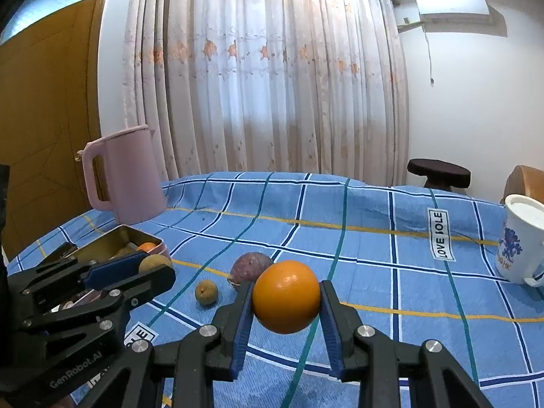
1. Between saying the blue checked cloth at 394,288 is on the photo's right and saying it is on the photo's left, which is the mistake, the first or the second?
The second
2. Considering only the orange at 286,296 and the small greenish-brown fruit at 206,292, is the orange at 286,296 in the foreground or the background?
The foreground
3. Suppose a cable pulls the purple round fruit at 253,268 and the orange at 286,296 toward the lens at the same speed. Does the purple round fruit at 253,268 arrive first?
No
